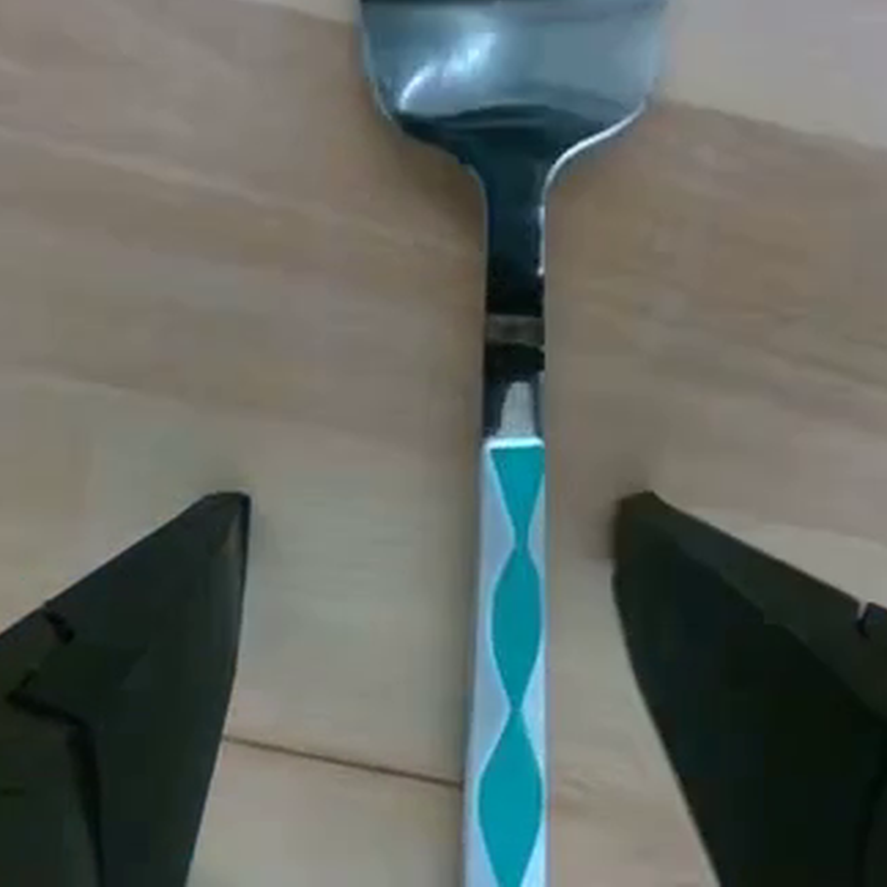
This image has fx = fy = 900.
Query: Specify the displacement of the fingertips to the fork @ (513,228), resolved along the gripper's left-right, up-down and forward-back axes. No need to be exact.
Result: 0.01 metres to the right / 0.04 metres up / 0.00 metres back
